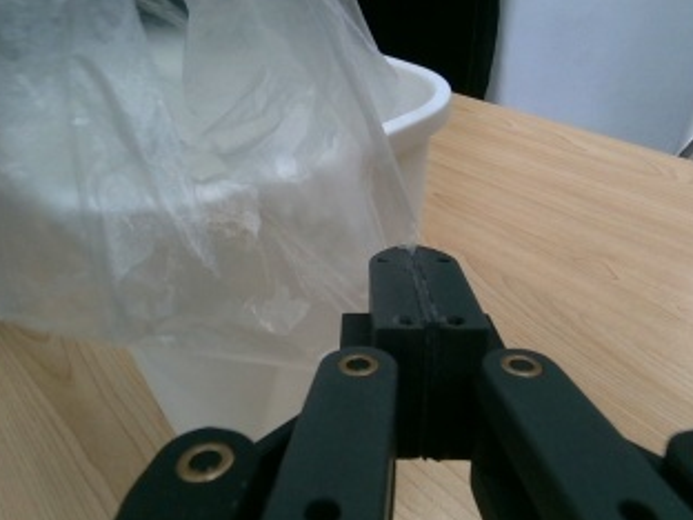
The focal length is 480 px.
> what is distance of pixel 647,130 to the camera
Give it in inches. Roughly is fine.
63
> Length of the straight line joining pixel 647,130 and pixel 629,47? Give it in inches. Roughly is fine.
11
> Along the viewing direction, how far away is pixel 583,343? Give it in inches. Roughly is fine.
11
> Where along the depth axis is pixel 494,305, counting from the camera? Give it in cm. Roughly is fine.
29
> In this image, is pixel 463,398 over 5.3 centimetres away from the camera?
Yes.
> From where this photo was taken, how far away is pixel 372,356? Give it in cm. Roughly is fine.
7
